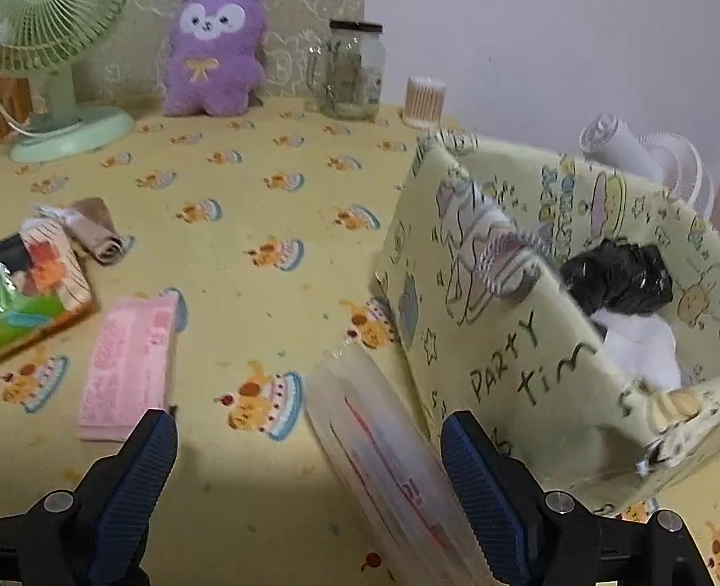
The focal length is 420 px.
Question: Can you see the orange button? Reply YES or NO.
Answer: NO.

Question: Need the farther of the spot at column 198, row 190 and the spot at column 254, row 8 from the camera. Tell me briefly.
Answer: Probably the spot at column 254, row 8.

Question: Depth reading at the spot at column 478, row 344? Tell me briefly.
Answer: Maybe 12.5 cm.

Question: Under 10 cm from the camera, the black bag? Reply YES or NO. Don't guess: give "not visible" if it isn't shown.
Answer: NO.

